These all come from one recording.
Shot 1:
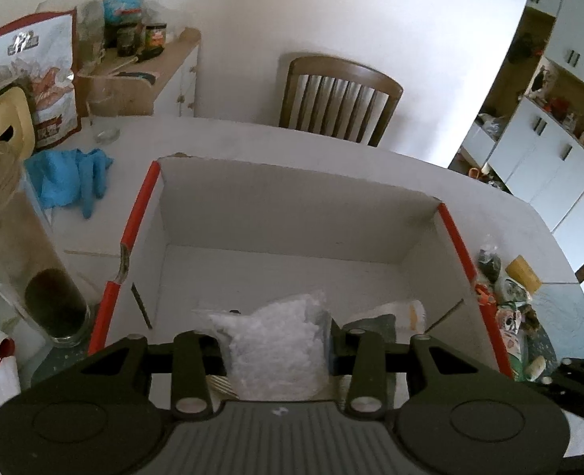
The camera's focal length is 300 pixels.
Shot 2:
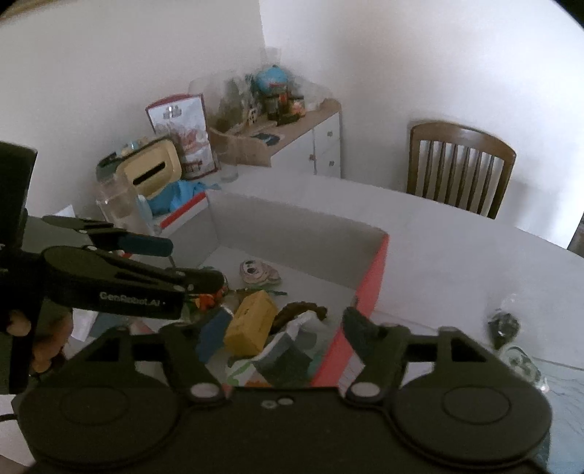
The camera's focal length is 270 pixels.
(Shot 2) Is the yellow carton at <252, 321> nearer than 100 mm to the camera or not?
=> No.
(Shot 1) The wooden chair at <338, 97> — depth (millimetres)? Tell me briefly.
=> 1026 mm from the camera.
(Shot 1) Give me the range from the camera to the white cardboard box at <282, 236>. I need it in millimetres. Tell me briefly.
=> It's about 294 mm away.
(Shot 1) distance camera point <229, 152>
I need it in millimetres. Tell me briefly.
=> It's about 422 mm away.
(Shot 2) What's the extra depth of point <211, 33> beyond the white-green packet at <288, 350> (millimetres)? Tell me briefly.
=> Roughly 489 mm.
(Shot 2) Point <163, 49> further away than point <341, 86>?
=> No.
